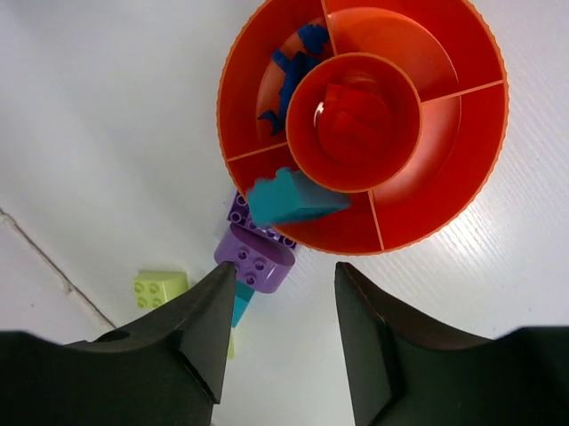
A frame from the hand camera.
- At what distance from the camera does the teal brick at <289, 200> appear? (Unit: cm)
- Looks like 17.9 cm.
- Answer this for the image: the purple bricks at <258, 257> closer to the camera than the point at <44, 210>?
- Yes
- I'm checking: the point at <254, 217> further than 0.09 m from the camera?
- Yes
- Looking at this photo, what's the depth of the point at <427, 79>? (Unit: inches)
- Roughly 8.4 in.
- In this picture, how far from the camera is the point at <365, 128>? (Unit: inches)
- Around 7.6 in.
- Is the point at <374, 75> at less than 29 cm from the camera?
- Yes
